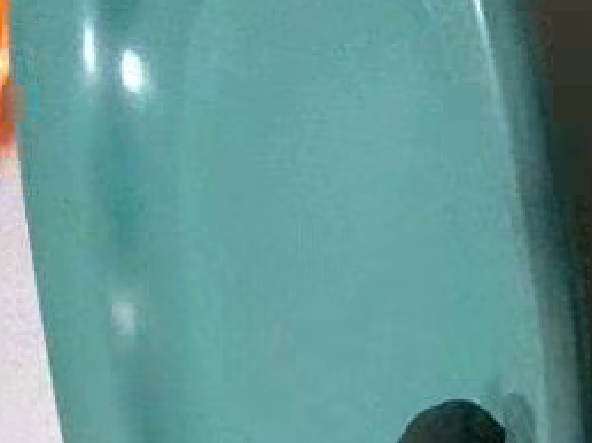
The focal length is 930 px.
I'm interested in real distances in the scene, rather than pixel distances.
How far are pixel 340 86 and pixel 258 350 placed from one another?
6.2cm

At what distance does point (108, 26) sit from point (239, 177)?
5.1 cm

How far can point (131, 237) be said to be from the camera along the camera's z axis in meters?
0.220

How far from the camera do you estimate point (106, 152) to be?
8.58 inches

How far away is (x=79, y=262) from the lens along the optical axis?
22.8 centimetres

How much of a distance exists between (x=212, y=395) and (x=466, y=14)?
15.1 cm

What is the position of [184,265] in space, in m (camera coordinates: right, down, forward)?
(-0.023, 0.010, 0.207)

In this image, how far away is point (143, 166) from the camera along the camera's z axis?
21.3 centimetres

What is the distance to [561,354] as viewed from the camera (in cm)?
5.9

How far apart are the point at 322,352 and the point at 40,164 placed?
0.325ft

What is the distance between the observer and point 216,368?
0.656ft

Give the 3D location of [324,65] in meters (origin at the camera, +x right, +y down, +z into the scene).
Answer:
(0.005, -0.023, 0.142)

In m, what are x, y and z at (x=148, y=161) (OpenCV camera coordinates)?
(-0.031, -0.012, 0.212)

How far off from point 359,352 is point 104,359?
0.103m

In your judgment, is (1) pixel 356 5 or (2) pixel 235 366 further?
(2) pixel 235 366

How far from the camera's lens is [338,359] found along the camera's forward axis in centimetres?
14.8

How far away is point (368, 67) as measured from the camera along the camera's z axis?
0.424ft

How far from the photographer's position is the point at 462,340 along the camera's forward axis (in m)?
0.113

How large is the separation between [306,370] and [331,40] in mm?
56

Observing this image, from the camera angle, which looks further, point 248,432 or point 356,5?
point 248,432
